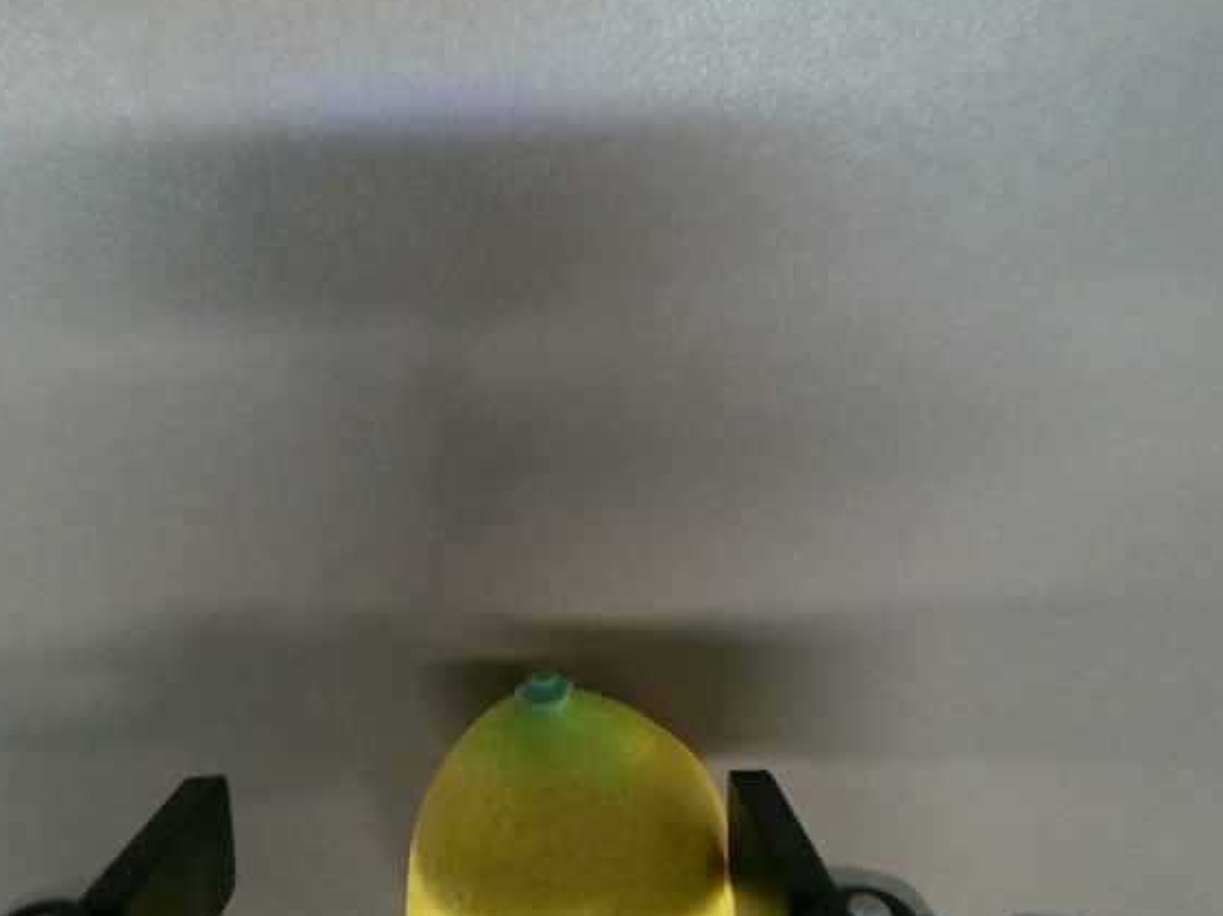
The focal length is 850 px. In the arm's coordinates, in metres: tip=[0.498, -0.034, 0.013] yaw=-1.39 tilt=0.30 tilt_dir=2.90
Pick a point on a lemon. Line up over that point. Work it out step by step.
Lemon: at (567, 849)
Where the gripper would land: (481, 783)
Offset right in the picture ≈ 0.019 m
Offset up in the picture ≈ 0.013 m (as if seen from straight overhead; perspective puts the point's pixel below the landing spot)
Picture right, in the arm's axes = (cos(yaw), sin(yaw)) = (cos(-1.39), sin(-1.39)) = (0.180, -0.984)
Picture up, in the arm's axes = (-sin(yaw), cos(yaw)) = (0.984, 0.180)
Move = offset right × picture right + offset up × picture up = 0.019 × (0.180, -0.984) + 0.013 × (0.984, 0.180) = (0.016, -0.016) m
Target = tip + move = (0.498, -0.034) + (0.016, -0.016) = (0.514, -0.050) m
Distance to move = √(0.016² + (-0.016)²) = 0.023 m
Lined up before moving (within 0.02 m)? 0.023 ≥ 0.02, so no
